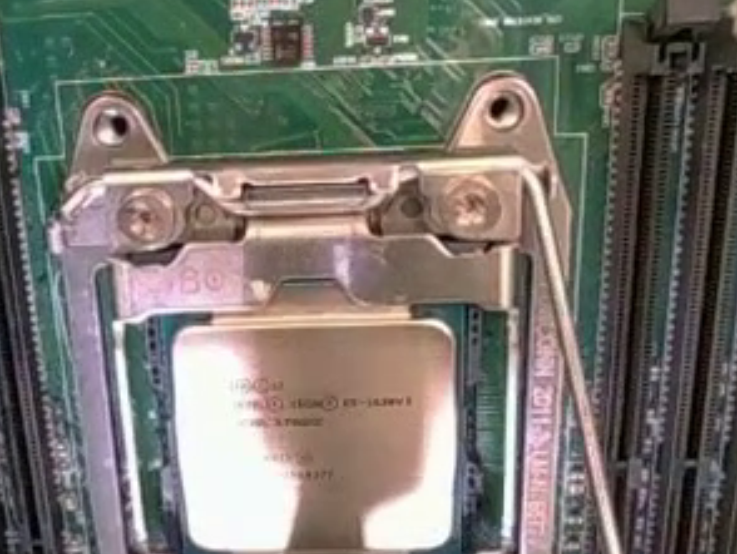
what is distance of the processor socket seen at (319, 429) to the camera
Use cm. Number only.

15.3

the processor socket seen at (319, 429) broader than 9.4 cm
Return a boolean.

false

